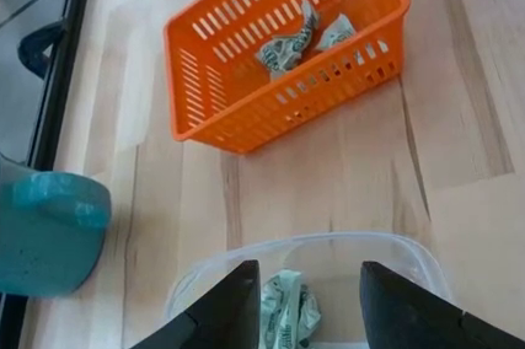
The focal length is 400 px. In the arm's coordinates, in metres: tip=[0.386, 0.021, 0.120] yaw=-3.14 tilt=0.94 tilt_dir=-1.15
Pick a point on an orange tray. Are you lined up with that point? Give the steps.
Orange tray: pixel (284, 96)
Going straight down, the gripper lands at: (406, 340)
Error right in the image ≈ -0.038 m
Error up in the image ≈ 0.132 m
Image right, in the arm's axes = (cos(yaw), sin(yaw)) = (cos(-3.14), sin(-3.14)) = (-1.000, -0.002)
Image up, in the arm's axes = (-sin(yaw), cos(yaw)) = (0.002, -1.000)
Move = error right × image right + error up × image up = -0.038 × (-1.000, -0.002) + 0.132 × (0.002, -1.000) = (0.038, -0.132) m
Goal = tip + move = (0.386, 0.021) + (0.038, -0.132) = (0.424, -0.111) m
Length of the move = √(0.038² + (-0.132)²) = 0.137 m
Lined up (within 0.02 m)? 0.137 ≥ 0.02, so no
